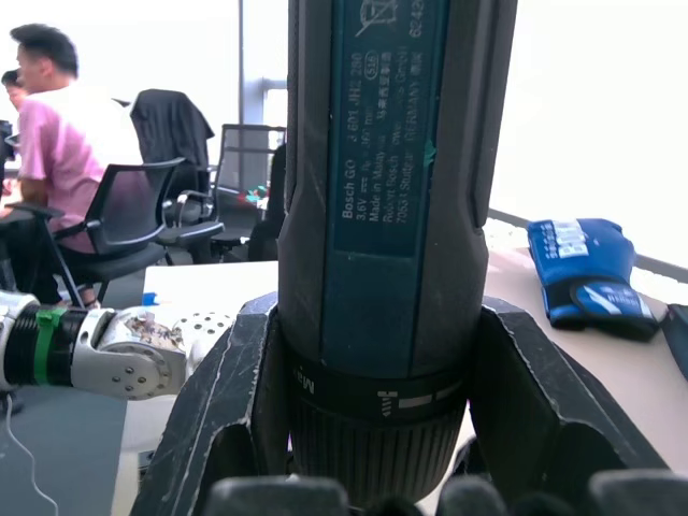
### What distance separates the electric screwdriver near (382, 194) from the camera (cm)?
6.3 centimetres.

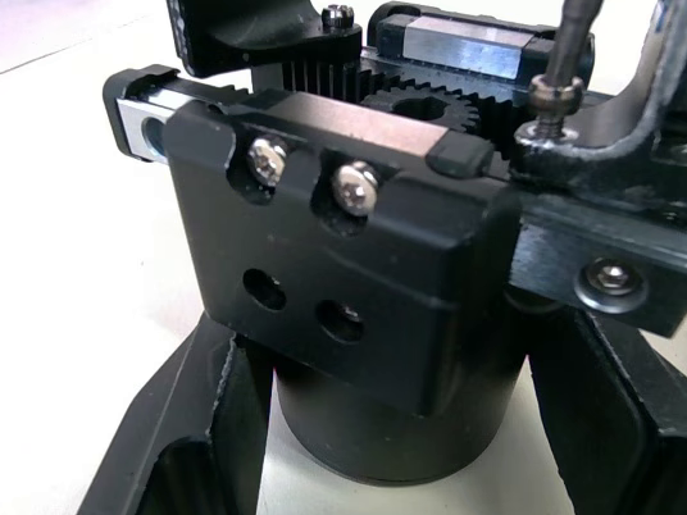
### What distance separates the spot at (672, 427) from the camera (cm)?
5.4 centimetres.

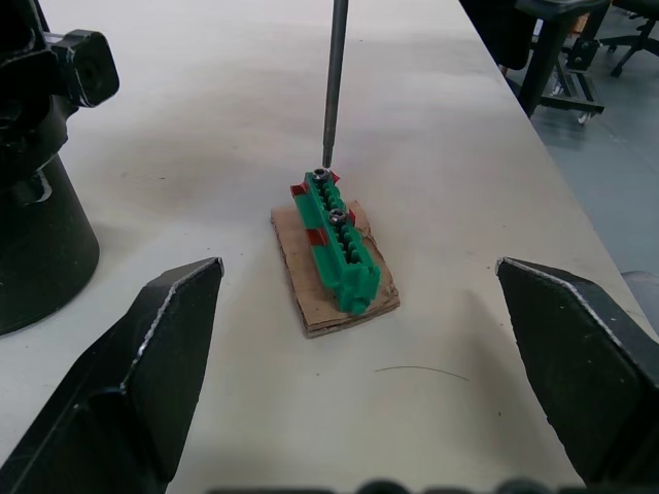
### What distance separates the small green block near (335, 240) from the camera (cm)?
10.8 centimetres.

